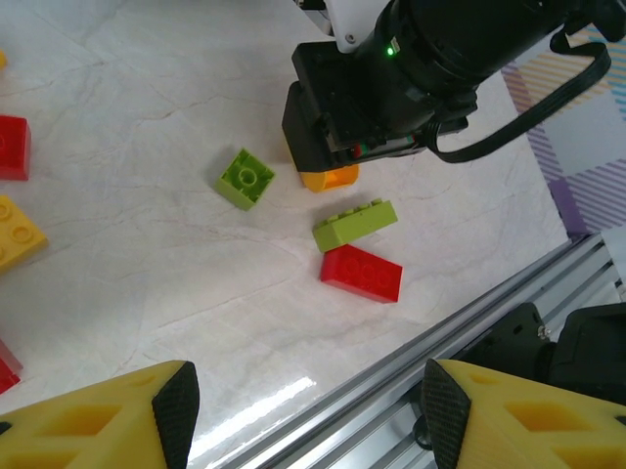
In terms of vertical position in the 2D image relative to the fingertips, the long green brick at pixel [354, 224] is further up.
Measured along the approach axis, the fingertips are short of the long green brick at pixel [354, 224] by 203 mm.
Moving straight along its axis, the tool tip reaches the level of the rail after 177 mm.
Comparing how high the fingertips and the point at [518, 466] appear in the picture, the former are higher.
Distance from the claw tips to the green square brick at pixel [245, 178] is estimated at 208 mm.
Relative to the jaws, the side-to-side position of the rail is 71 mm right.
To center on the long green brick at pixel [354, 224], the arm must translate right.
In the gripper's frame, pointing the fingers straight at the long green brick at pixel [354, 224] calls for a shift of 36 mm right and 50 mm down.
